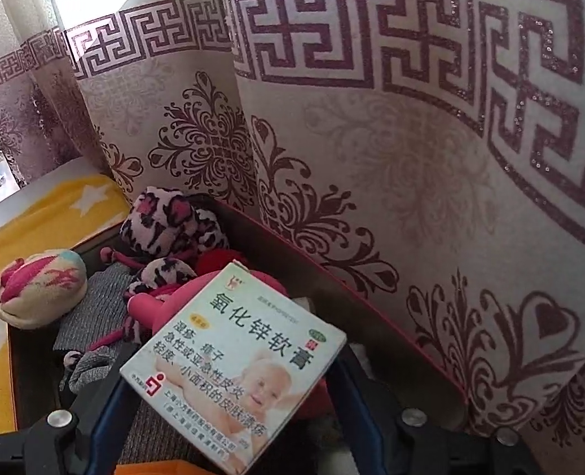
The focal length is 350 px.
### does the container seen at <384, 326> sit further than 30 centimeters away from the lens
No.

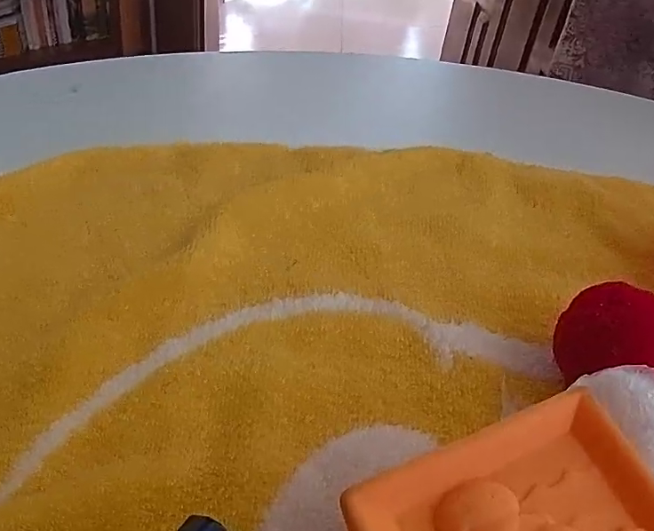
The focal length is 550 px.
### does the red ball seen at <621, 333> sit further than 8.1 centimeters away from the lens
Yes.

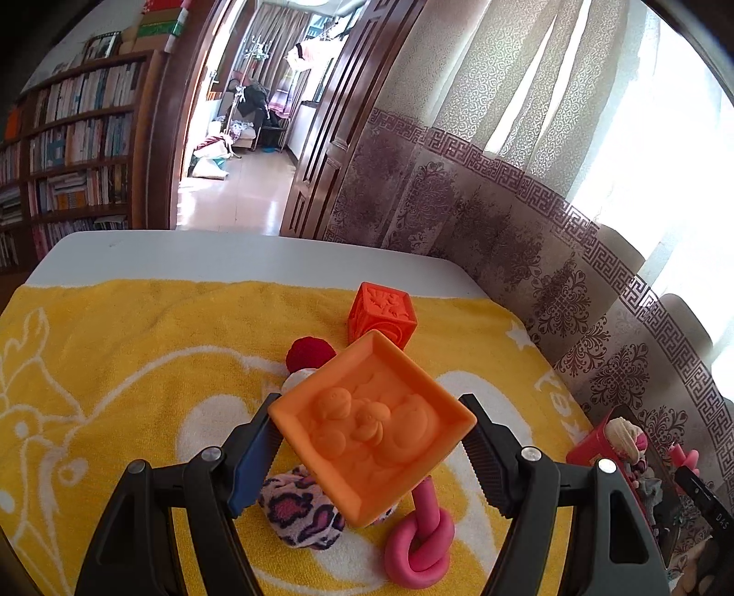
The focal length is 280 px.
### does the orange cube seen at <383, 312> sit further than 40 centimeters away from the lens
No.

